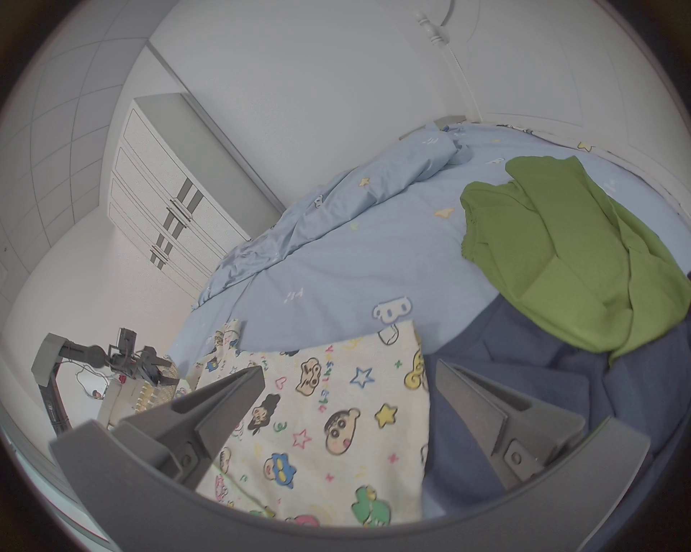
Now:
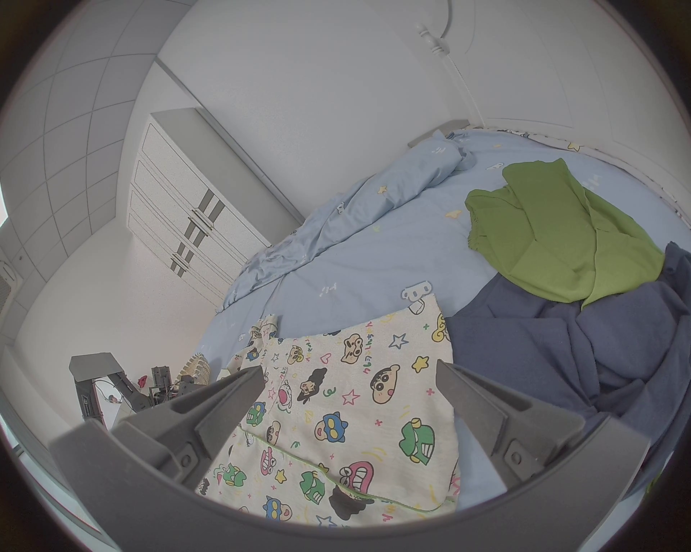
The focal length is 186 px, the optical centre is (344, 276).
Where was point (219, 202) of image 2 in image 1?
[198, 192]
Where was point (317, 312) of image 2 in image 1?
[279, 323]
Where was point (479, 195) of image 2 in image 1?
[480, 189]
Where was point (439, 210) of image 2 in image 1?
[427, 207]
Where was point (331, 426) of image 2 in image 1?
[279, 467]
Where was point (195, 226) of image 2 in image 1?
[174, 217]
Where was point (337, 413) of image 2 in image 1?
[285, 455]
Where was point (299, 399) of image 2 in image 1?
[250, 427]
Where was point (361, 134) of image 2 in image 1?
[350, 125]
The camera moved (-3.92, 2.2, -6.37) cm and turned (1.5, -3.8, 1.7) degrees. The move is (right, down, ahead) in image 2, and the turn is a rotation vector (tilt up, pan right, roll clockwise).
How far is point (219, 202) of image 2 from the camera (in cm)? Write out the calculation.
Same point in image 1: (198, 192)
Lens distortion: too large to triangulate
Estimated depth ≈ 116.5 cm
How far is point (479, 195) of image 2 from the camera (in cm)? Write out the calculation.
Same point in image 1: (480, 189)
Lens distortion: too large to triangulate
Estimated depth ≈ 22.7 cm
